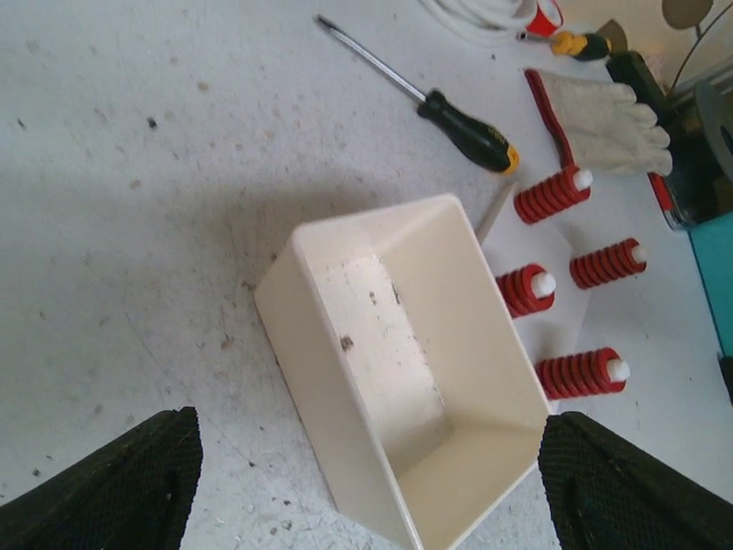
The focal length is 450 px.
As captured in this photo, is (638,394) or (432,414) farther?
(638,394)

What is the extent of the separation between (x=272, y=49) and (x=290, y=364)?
21.4cm

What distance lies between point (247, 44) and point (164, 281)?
0.172 meters

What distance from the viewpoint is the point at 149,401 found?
0.199 m

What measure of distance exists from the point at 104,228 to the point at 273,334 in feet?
0.308

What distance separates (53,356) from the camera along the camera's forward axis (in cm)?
18.4

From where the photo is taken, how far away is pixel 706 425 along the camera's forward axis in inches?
18.80

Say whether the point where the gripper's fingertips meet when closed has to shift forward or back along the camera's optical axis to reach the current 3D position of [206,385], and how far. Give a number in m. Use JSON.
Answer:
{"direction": "forward", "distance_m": 0.119}

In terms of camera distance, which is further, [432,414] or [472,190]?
[472,190]

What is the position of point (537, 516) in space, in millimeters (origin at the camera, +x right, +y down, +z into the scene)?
(114, 163, 306)

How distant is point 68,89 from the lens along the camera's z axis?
21.9 centimetres

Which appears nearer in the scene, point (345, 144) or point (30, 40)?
point (30, 40)

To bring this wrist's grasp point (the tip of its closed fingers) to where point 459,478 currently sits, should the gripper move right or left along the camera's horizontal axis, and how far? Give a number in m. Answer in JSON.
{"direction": "right", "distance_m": 0.043}

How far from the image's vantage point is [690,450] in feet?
1.455

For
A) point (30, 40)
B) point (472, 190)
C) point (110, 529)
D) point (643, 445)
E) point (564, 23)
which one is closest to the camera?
point (110, 529)

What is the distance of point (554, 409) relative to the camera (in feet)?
1.096

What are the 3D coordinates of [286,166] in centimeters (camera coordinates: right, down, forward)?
(-5.4, -7.1, 27.7)

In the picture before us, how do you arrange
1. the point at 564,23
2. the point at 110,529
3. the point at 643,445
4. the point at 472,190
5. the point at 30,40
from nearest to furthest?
1. the point at 110,529
2. the point at 30,40
3. the point at 472,190
4. the point at 643,445
5. the point at 564,23

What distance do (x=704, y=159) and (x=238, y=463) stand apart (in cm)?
71.5

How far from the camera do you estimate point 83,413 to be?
184mm

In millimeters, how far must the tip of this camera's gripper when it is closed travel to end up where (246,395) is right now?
145

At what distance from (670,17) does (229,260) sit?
74.3cm

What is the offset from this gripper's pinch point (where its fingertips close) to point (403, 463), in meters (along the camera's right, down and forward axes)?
(0.017, 0.073, 0.163)

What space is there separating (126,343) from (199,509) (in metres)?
0.081

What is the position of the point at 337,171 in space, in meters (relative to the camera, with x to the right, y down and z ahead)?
(-0.024, -0.073, 0.299)

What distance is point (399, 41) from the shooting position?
1.243 ft

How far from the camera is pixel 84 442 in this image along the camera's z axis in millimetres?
182
